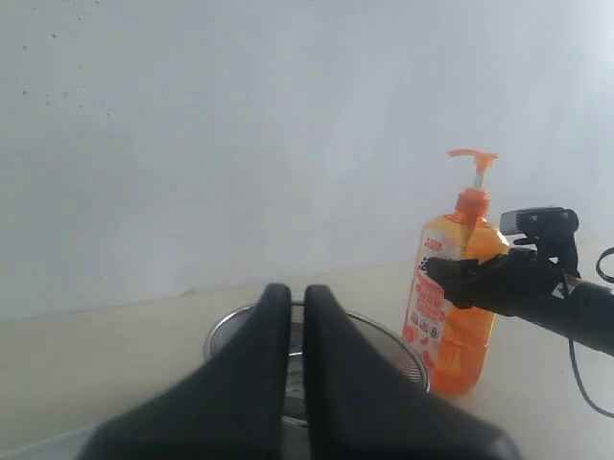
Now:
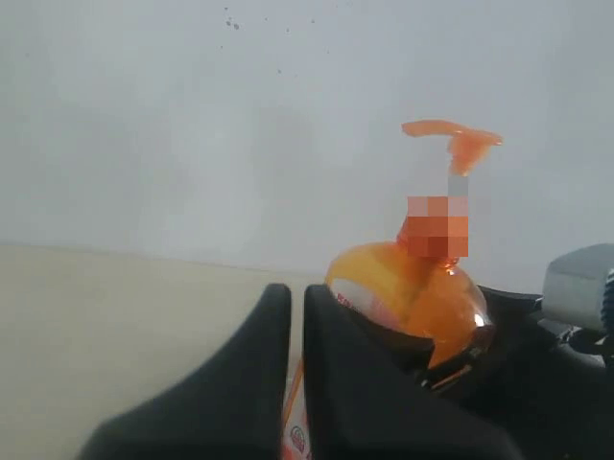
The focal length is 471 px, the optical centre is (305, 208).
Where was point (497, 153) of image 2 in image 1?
[278, 146]
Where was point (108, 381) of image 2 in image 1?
out of view
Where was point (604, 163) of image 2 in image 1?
[369, 141]
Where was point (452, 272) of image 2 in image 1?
moved
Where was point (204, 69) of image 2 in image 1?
out of view
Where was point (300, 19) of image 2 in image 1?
[37, 33]
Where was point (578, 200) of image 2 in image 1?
[356, 177]
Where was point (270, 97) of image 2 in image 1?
[19, 120]
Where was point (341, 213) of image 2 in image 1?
[136, 231]
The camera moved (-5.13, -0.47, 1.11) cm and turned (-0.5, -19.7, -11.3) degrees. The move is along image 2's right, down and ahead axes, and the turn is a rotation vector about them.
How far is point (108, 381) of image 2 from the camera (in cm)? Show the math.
Match in image 1: out of view, so can't triangulate
Depth by eye: about 39.6 cm
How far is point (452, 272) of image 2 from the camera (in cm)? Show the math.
Match in image 1: it moved, so can't triangulate
Depth by eye: about 25.5 cm
